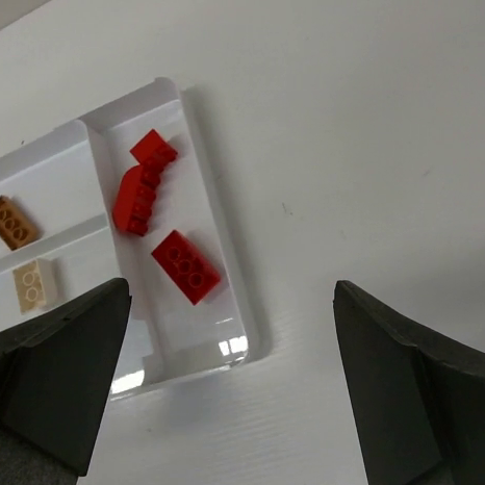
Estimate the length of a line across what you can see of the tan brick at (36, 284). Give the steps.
Actual size ~ 3.7 cm
Endpoints: (16, 289), (56, 281)
Apparent size = sqrt((56 - 16)**2 + (289 - 281)**2) = 41 px
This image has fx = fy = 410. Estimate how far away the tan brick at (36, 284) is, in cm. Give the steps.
Distance = focal length * actual size / apparent size = 410 * 3.7 / 41 = 37.0 cm
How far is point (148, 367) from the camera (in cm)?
36.8
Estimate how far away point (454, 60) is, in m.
0.348
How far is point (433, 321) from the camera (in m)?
0.317
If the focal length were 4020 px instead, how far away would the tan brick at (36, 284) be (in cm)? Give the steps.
Distance = focal length * actual size / apparent size = 4020 * 3.7 / 41 = 362.8 cm
